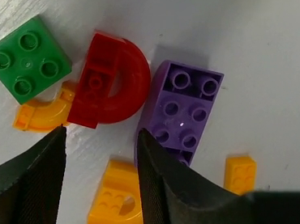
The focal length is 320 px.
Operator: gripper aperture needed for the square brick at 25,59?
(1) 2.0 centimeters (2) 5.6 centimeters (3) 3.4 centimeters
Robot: 3
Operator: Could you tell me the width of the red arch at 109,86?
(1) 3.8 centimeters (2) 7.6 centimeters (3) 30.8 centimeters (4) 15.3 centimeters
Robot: 1
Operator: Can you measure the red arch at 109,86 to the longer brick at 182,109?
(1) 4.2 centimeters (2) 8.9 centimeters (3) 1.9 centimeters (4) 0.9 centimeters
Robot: 1
